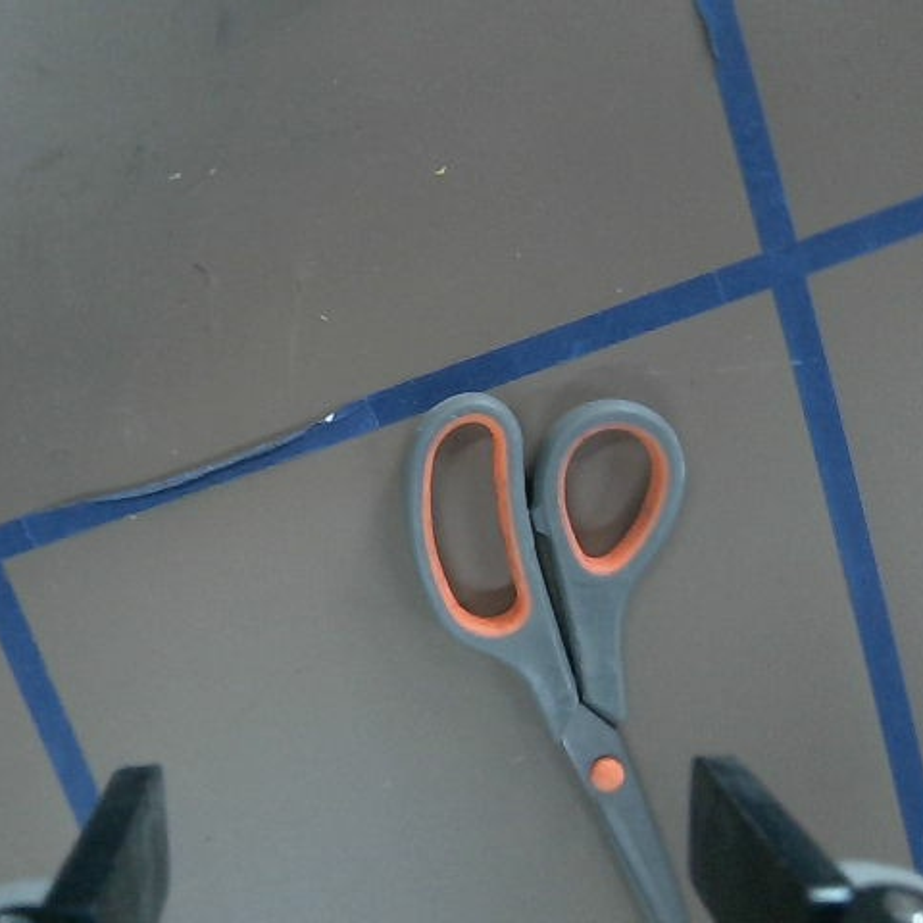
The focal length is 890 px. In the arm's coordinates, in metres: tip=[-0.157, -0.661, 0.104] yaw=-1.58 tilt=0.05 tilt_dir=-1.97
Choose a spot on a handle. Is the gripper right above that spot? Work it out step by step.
Handle: at (520, 635)
Where the gripper would land: (382, 619)
Gap right in the picture ≈ 0.040 m
Gap up in the picture ≈ -0.006 m
Picture right, in the arm's axes = (cos(yaw), sin(yaw)) = (cos(-1.58), sin(-1.58)) = (-0.009, -1.000)
Picture up, in the arm's axes = (-sin(yaw), cos(yaw)) = (1.000, -0.009)
Move = gap right × picture right + gap up × picture up = 0.040 × (-0.009, -1.000) + (-0.006) × (1.000, -0.009) = (-0.006, -0.040) m
New position = tip + move = (-0.157, -0.661) + (-0.006, -0.040) = (-0.163, -0.701) m
Distance to move = √((-0.006)² + (-0.040)²) = 0.040 m
Lined up (within 0.02 m)? 0.040 ≥ 0.02, so no
